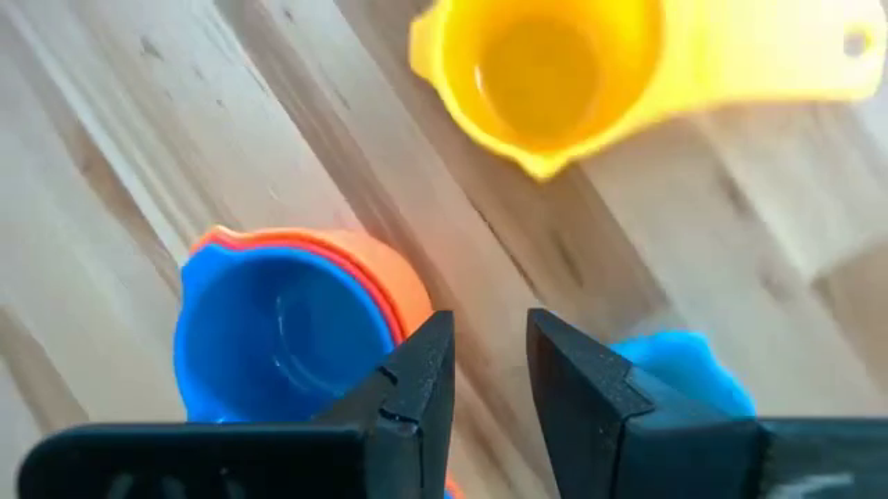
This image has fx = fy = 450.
Should the gripper go up or down in the onboard camera view so it's aimed squarely at the blue cup at column 285, row 333?
A: down
B: up
A
How far is the yellow cup at column 534, row 69 from my fingertips?
A: 5.9 cm
B: 11.3 cm
B
How far ahead, along the approach direction, is the blue cup at column 285, row 333 from the gripper fingers?
A: 3.3 cm
B: 11.1 cm
C: 6.0 cm
D: 1.8 cm
C
The blue cup at column 285, row 333 — left of the gripper or not?
A: Yes
B: No
A
